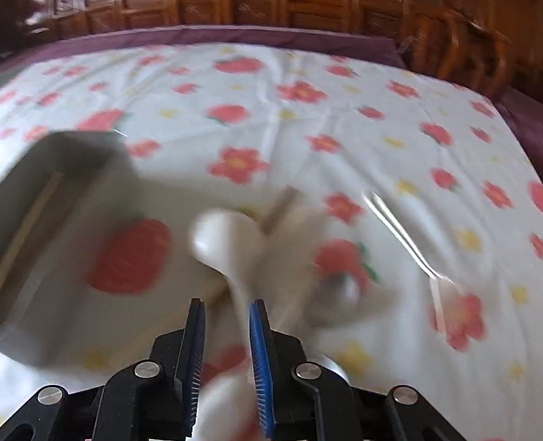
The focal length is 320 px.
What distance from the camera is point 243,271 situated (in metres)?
0.206

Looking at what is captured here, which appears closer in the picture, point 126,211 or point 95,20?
point 126,211

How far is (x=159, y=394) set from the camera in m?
0.067

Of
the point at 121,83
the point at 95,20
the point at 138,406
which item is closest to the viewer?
the point at 138,406

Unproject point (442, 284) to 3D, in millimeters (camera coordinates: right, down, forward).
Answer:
(127, 44, 205)

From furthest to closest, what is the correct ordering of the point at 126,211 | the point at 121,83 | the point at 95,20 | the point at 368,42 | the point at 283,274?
1. the point at 95,20
2. the point at 368,42
3. the point at 121,83
4. the point at 126,211
5. the point at 283,274

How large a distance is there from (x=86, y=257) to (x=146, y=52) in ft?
1.655

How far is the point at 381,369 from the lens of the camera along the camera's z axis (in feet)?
0.605

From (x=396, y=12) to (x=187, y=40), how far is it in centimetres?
75.5

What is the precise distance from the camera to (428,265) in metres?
0.239

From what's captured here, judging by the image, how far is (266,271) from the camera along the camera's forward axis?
23.0cm

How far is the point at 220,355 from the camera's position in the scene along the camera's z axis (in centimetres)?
18.6

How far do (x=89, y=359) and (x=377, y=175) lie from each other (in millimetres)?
300

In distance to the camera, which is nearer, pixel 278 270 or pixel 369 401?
pixel 369 401

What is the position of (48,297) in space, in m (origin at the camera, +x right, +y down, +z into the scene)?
(-0.143, 0.049, 0.164)

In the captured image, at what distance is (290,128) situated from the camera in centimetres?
35.3

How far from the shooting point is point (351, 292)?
0.728 ft

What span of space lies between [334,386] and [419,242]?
215 millimetres

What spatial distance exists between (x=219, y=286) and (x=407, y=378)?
0.487ft

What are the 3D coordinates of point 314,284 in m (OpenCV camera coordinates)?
(0.031, 0.046, 0.225)

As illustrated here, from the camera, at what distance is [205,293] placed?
216 mm

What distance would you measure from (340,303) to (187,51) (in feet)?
1.759

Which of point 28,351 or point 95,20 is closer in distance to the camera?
point 28,351
